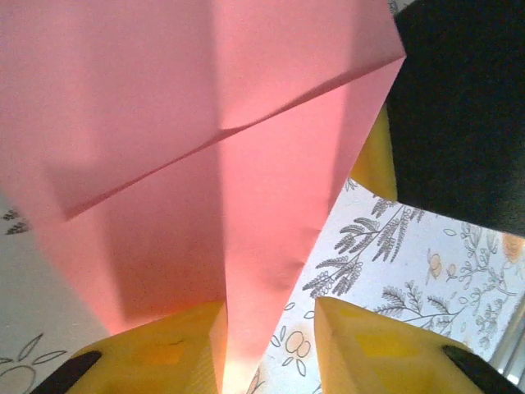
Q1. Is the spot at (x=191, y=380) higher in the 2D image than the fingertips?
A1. no

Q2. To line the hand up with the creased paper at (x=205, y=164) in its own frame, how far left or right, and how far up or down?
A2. left by 0.019 m; up by 0.041 m

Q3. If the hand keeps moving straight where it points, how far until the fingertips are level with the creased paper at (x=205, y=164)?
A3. approximately 0.015 m

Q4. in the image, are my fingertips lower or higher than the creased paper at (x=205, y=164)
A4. lower

